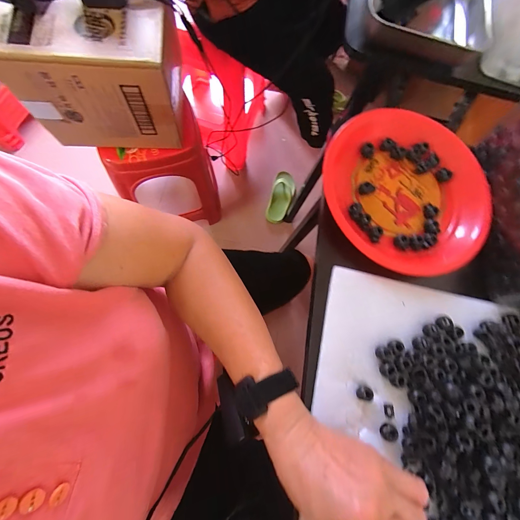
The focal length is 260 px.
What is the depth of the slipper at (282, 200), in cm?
112.4
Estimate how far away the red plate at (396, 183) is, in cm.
34.9
